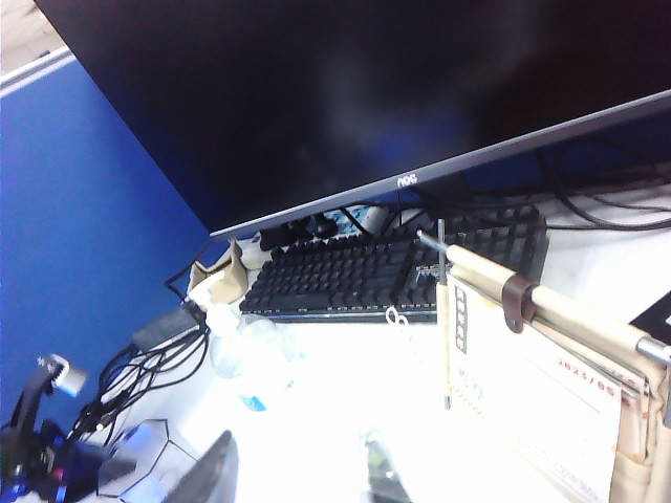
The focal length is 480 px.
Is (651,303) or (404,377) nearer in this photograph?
(651,303)

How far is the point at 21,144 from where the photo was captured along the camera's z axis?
71.7cm

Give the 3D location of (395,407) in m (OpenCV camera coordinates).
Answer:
(0.053, 0.155, 0.471)

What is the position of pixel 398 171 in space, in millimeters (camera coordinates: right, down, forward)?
(64, -88, 531)

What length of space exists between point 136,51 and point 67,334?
456 mm

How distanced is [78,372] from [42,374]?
0.029m

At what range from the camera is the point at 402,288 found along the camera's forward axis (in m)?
0.556

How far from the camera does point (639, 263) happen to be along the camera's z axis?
471 millimetres

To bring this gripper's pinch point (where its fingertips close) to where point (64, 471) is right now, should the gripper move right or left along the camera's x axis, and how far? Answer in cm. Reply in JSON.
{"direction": "left", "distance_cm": 23.4}

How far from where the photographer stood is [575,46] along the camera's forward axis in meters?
0.407

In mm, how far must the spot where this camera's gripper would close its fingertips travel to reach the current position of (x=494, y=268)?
262

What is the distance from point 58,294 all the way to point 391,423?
1.853 feet

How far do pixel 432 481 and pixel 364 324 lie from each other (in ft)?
0.744

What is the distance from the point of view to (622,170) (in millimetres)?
583

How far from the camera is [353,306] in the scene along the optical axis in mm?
581

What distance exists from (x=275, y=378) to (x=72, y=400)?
0.406m

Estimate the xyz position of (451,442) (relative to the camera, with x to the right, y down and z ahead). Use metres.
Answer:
(0.095, 0.166, 0.413)

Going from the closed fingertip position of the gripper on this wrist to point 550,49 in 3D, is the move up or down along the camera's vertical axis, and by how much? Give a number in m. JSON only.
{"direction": "up", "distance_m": 0.210}

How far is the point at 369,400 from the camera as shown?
0.493 meters

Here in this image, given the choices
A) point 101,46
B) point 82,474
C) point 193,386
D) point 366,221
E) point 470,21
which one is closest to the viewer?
point 470,21

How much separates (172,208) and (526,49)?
2.304 feet

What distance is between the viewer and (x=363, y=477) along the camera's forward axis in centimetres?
42.7

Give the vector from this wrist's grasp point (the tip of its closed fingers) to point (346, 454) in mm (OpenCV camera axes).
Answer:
(13, 158, 360)

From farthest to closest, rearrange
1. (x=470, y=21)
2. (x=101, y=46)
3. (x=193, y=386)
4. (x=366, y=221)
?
(x=366, y=221)
(x=193, y=386)
(x=101, y=46)
(x=470, y=21)

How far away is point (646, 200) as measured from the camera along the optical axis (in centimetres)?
53.3

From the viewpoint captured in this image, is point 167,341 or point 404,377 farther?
point 167,341

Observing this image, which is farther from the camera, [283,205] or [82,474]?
[283,205]
